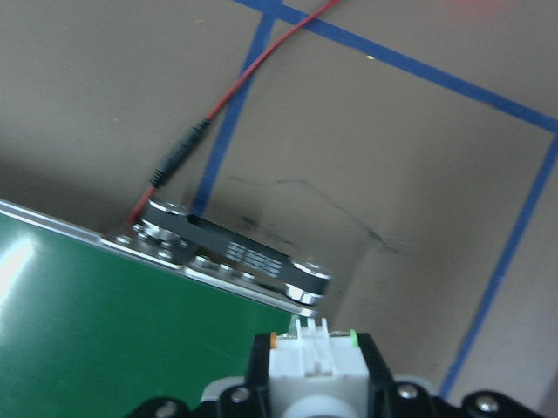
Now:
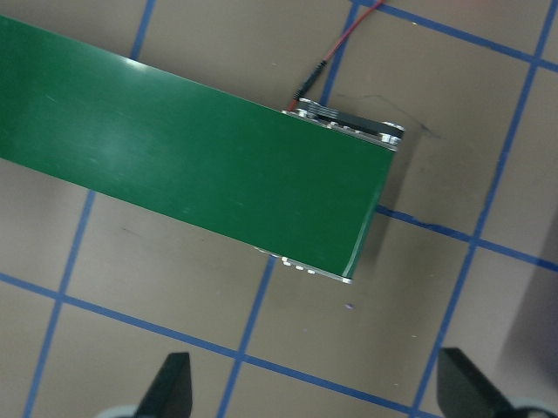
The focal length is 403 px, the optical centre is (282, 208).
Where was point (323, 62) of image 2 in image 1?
[205, 121]
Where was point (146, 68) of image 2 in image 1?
out of view
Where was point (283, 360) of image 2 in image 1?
out of view
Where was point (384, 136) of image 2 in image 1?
[292, 289]
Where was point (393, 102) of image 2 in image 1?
[326, 192]
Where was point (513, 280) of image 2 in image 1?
out of view
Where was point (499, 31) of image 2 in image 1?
[508, 81]
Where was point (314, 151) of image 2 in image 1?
[162, 315]
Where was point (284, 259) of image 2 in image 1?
out of view
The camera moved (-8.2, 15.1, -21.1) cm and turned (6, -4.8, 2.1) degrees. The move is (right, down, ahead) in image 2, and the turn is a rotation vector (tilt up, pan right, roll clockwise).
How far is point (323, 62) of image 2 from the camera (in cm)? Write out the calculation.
Same point in image 1: (205, 121)
Lens distortion: small
Without the rotation = (205, 121) rotated by (-6, 4.8, -2.1) degrees = (238, 167)
Disparity in y = 167 − 62 = 105 px
Pixels from centre = 167 − 208 = -41 px
Depth = (focal length × move down − pixels from centre × move ahead) ÷ disparity = (403 × 15.1 − (-41) × (-21.1)) ÷ 105 = (6085.3 − 865.1) ÷ 105 = 5220.2 ÷ 105 = 49.7 cm
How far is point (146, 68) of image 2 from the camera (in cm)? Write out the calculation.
Same point in image 1: out of view, so can't triangulate
Depth by eye ≈ 43.8 cm
